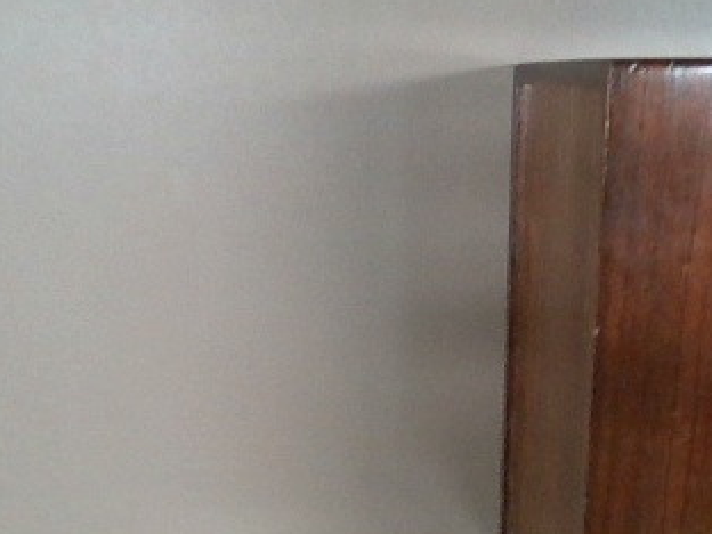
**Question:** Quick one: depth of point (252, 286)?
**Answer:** about 60 centimetres

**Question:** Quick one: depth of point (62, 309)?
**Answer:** about 60 centimetres

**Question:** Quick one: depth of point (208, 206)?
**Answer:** about 58 centimetres

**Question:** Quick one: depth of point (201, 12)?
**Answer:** about 56 centimetres

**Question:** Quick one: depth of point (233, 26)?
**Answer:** about 56 centimetres

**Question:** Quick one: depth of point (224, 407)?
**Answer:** about 61 centimetres

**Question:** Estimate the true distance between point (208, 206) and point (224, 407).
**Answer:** about 14 centimetres

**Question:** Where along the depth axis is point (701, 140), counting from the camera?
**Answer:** about 36 centimetres

